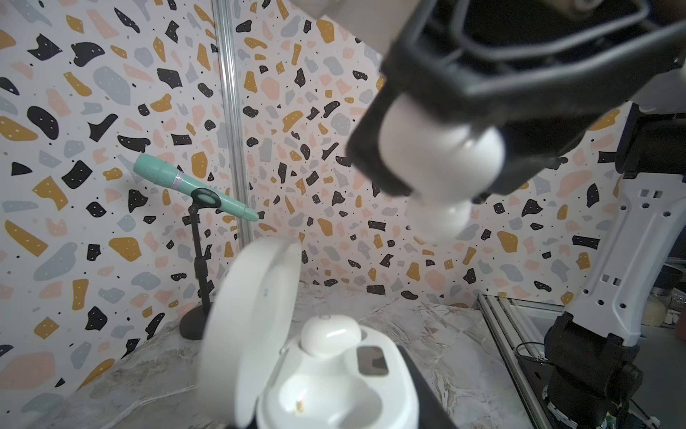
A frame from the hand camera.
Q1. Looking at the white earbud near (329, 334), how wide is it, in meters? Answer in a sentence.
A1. Side to side, the width of the white earbud near (329, 334) is about 0.014 meters.

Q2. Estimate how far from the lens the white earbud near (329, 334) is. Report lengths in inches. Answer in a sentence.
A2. From the lens, the white earbud near (329, 334) is about 3.2 inches away.

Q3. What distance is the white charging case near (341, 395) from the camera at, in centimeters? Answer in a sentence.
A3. The white charging case near (341, 395) lies at roughly 6.4 centimeters from the camera.

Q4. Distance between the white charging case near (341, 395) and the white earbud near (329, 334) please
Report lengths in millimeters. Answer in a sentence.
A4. A string stretched from the white charging case near (341, 395) to the white earbud near (329, 334) would measure 19 millimeters.

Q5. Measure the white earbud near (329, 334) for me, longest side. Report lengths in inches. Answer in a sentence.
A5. The span of the white earbud near (329, 334) along its longest direction is 0.8 inches.

